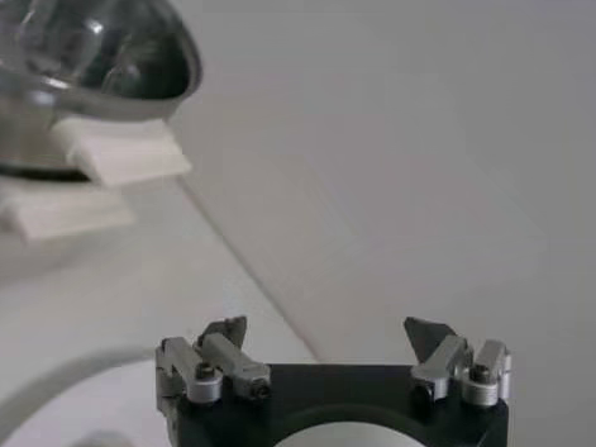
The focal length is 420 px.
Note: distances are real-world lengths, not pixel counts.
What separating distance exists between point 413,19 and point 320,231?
28.5cm

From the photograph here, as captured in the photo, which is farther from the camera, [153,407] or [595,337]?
[595,337]

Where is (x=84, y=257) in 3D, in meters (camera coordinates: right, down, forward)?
(-0.207, 0.033, 0.405)

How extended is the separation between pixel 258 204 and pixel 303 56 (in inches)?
8.52

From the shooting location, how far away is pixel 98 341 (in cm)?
36.9

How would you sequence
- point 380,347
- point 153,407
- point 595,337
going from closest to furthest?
point 153,407, point 595,337, point 380,347

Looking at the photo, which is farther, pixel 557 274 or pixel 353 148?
pixel 353 148

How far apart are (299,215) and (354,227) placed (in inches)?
3.30

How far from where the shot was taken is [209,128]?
0.639 m

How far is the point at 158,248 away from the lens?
47.6 centimetres

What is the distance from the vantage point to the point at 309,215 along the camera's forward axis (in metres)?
0.584

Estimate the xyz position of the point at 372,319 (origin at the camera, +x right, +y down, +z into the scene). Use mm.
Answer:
(103, 132, 567)

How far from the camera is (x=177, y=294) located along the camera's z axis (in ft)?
1.505

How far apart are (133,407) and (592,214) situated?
0.480 m

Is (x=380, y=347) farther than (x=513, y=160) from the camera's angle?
Yes

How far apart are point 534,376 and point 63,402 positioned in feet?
1.615

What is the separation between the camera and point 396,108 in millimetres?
495

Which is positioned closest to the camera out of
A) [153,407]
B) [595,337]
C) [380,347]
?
[153,407]

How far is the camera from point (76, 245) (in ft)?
1.333

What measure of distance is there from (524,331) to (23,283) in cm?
52.1

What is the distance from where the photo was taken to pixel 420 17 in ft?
1.518

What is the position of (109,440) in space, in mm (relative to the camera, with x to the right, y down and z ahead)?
(-148, 170, 325)

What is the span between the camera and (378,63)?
495 mm
